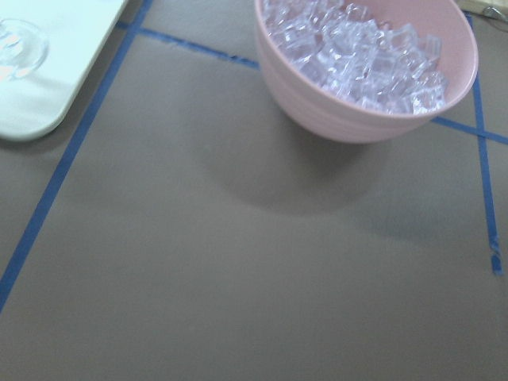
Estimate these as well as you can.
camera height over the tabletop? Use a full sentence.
The lens's height over the tabletop is 29.4 cm.

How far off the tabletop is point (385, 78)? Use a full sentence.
Point (385, 78) is 6.0 cm above the tabletop.

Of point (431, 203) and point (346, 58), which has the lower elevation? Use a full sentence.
Of point (431, 203) and point (346, 58), point (431, 203) is lower.

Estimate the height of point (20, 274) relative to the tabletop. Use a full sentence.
Measured up from the tabletop, point (20, 274) is at 0.0 cm.

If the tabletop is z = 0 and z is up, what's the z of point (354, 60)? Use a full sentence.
Point (354, 60) is 6.0 cm above the tabletop.

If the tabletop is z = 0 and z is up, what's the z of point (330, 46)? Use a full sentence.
Relative to the tabletop, the height of point (330, 46) is 6.0 cm.

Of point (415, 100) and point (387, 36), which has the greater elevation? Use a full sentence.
The one that's higher is point (415, 100).

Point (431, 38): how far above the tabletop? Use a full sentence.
Measured up from the tabletop, point (431, 38) is at 7.1 cm.

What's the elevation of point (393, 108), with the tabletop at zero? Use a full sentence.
Relative to the tabletop, the height of point (393, 108) is 6.8 cm.

